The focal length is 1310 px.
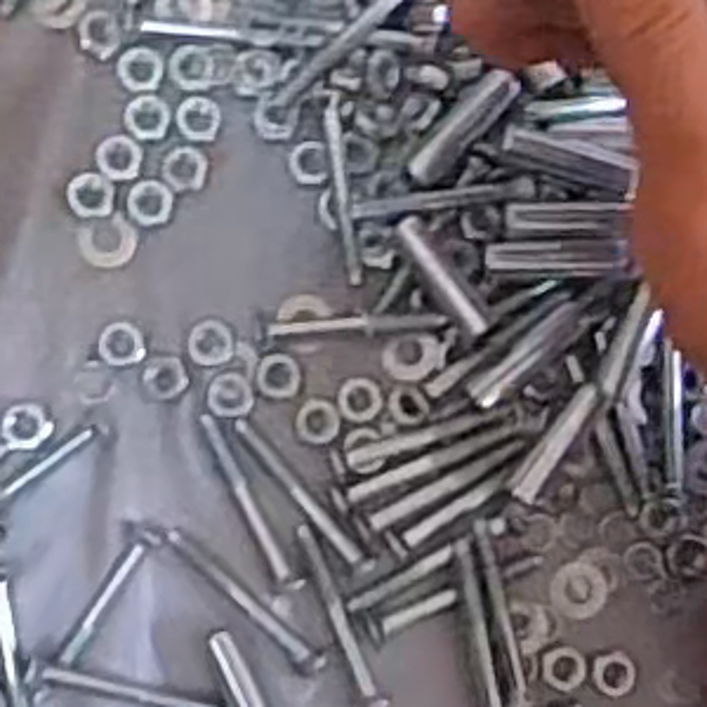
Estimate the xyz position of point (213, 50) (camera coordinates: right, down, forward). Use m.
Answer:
(-0.040, -0.086, 0.381)

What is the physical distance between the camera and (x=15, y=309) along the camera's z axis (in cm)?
36.9

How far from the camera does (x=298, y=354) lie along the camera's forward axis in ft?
1.237

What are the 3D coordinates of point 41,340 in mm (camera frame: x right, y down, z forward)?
(-87, -3, 369)

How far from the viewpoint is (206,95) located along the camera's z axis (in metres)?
0.381

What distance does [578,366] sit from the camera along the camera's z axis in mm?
383

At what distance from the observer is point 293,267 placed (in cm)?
38.0

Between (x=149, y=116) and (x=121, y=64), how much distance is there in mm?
16

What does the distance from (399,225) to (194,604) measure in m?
0.122

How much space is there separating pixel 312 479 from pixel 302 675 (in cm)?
5.6

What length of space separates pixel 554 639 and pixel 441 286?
0.108 m

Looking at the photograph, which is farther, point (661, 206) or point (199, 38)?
point (199, 38)

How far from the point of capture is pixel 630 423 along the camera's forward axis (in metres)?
0.386

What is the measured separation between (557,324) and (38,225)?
0.490ft

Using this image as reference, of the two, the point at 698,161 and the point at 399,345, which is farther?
the point at 399,345

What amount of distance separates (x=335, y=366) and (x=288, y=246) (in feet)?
0.122

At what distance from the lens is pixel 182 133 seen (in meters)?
0.379

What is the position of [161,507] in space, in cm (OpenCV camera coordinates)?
(-5.4, 4.3, 36.8)

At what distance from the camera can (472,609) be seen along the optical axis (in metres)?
0.369

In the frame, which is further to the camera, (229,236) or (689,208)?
(229,236)

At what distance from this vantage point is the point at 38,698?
14.02 inches
